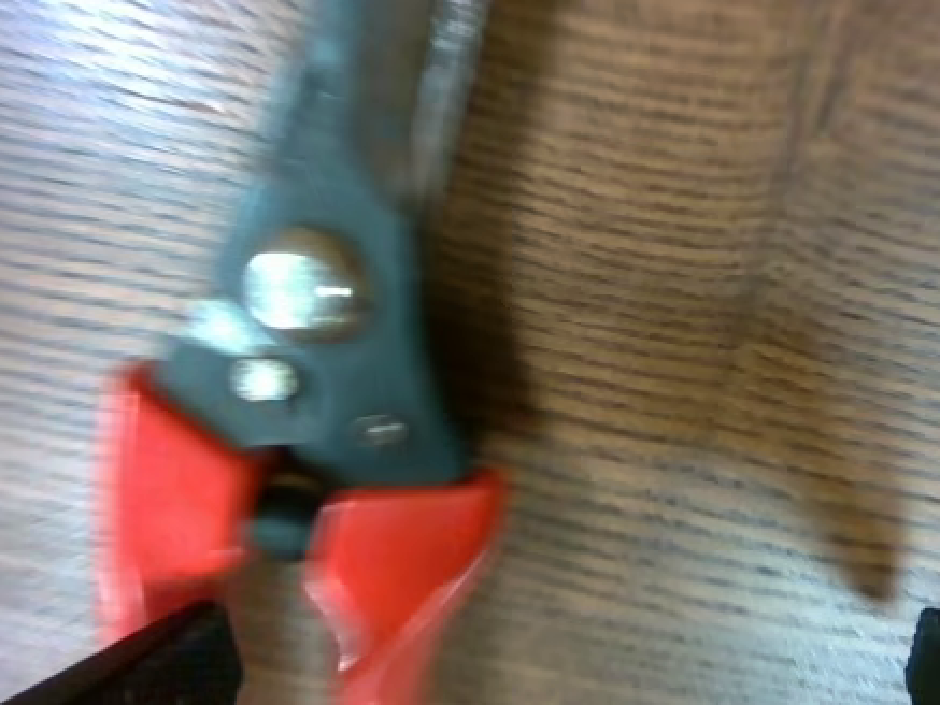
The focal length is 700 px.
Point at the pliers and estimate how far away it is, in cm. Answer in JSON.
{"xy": [287, 454], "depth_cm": 8.6}
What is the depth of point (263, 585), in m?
0.109
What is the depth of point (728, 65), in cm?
8.0
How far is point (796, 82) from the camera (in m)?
0.081
